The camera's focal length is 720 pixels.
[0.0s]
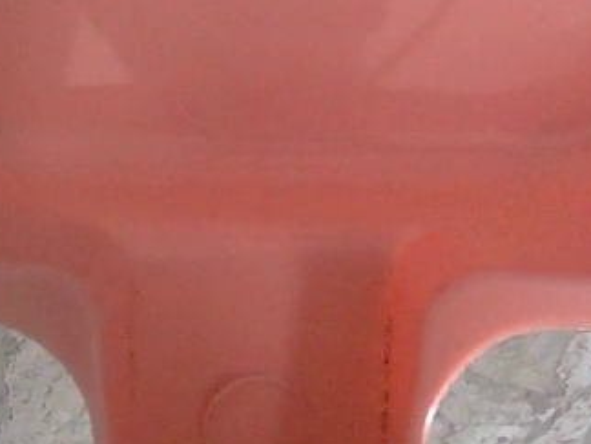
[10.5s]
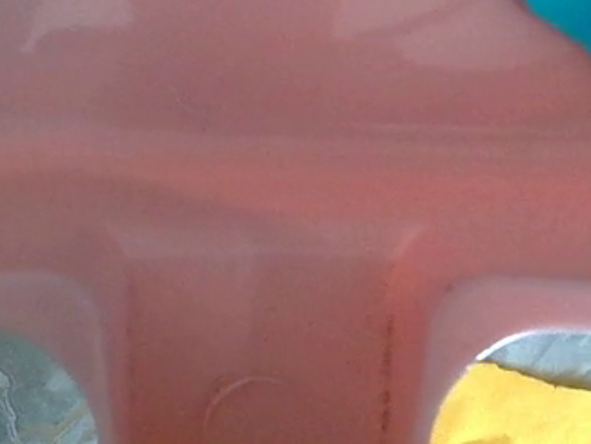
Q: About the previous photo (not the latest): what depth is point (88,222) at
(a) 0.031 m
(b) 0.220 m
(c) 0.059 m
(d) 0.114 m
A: (c)
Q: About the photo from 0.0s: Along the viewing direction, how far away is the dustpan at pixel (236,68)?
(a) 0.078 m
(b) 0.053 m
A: (a)
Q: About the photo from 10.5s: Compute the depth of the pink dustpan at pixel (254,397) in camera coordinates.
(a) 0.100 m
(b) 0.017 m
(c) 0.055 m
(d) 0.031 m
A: (c)
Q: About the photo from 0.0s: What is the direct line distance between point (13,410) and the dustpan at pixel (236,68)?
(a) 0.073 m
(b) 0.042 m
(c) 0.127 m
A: (c)
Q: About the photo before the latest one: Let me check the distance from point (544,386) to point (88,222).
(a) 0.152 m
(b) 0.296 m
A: (a)
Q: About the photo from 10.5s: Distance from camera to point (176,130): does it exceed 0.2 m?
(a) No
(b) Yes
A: (a)
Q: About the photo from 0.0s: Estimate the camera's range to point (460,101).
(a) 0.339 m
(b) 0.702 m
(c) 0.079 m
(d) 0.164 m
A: (c)
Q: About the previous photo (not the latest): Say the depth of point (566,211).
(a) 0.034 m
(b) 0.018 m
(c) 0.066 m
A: (c)
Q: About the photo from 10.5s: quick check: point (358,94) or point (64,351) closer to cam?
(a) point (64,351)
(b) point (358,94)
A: (a)
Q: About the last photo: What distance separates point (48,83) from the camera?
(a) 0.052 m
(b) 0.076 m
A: (b)
